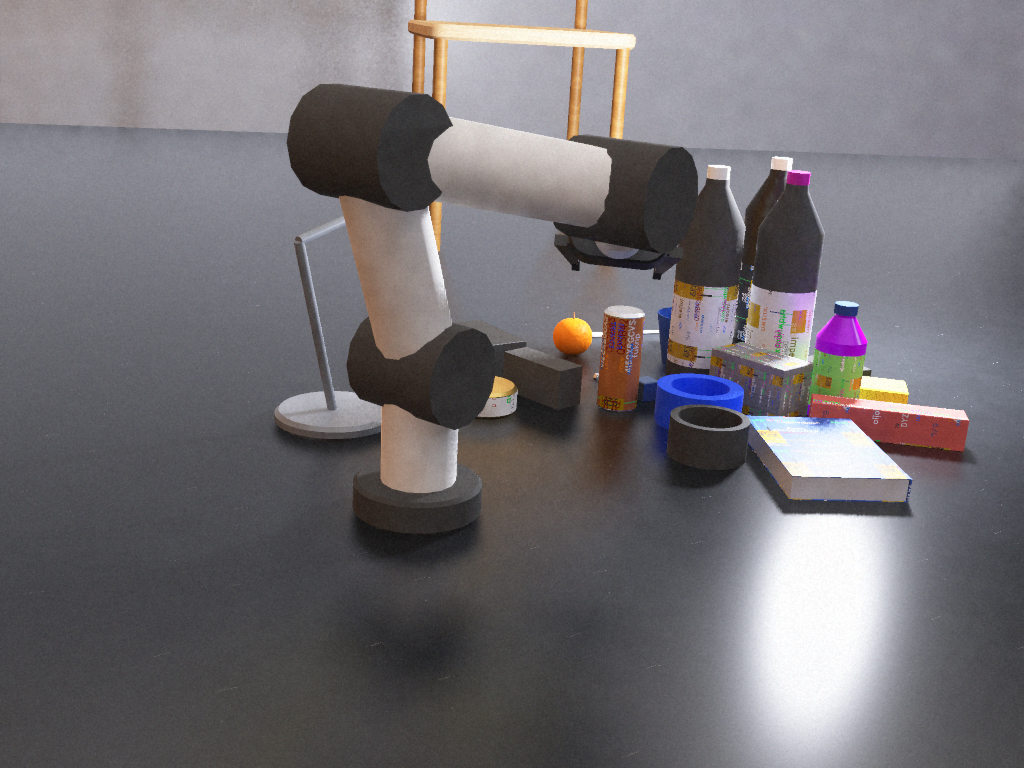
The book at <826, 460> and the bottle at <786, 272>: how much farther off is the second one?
Estimated 0.8 ft.
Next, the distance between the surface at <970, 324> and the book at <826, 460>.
They're about 3.1 ft apart.
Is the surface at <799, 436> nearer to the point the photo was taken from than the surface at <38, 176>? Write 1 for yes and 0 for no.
1
